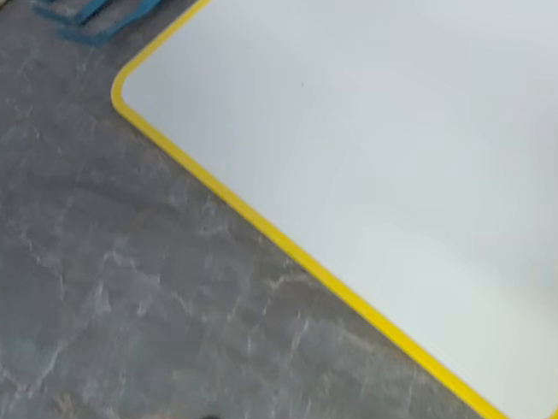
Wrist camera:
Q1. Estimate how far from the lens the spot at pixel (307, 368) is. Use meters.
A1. Its depth is about 0.28 meters.

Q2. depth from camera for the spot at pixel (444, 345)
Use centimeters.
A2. About 26 centimeters from the camera.

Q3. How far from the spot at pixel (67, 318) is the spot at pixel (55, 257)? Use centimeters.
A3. Around 3 centimeters.

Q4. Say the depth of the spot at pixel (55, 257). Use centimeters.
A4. That's 35 centimeters.

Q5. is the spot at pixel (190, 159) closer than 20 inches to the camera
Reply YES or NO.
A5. YES

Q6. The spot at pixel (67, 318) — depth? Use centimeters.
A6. Around 33 centimeters.

